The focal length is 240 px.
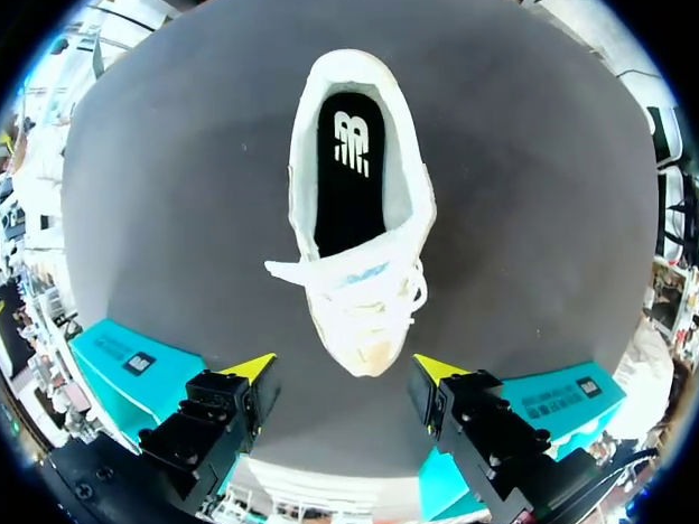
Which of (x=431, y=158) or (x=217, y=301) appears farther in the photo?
(x=217, y=301)

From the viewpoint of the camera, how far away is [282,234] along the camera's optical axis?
0.817 ft

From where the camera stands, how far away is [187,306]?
28.6 centimetres

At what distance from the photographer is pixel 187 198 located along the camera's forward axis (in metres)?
0.246

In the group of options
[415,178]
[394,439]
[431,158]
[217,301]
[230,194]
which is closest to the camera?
[415,178]

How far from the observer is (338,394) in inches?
11.76

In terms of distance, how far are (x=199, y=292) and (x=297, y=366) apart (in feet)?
0.552

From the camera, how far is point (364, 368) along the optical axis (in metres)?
0.211

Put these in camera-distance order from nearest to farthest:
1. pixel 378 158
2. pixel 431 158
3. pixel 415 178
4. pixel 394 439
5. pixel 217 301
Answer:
pixel 415 178, pixel 378 158, pixel 431 158, pixel 217 301, pixel 394 439

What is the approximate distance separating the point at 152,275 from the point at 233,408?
1.175 feet

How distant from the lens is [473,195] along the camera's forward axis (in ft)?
0.730

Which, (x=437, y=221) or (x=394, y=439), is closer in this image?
(x=437, y=221)

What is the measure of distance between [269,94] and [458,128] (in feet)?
0.697

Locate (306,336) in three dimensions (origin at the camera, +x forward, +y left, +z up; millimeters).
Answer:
(277, 53, -91)

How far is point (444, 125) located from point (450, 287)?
17.8 cm

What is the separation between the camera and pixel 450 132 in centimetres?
20.8

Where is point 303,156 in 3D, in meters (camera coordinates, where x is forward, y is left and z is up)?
(0.153, 0.032, 0.075)

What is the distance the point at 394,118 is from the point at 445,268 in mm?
166

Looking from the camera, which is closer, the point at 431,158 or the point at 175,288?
the point at 431,158

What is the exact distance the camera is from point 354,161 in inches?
7.41

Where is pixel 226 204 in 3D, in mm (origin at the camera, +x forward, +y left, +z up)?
(245, 143, 68)

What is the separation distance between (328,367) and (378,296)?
176 millimetres

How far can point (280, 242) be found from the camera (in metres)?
0.251
